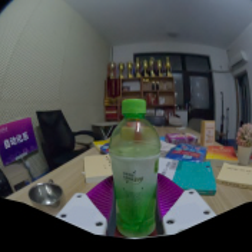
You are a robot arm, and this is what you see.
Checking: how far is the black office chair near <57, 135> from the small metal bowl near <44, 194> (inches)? approx. 49.4 inches
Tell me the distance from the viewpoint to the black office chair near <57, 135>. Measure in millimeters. approx. 1267 millimeters
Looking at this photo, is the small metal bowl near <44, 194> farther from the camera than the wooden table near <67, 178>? no
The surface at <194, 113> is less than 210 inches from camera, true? yes
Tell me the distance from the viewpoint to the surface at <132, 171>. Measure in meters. approx. 0.096 meters
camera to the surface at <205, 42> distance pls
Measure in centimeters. approx. 235.9 centimeters
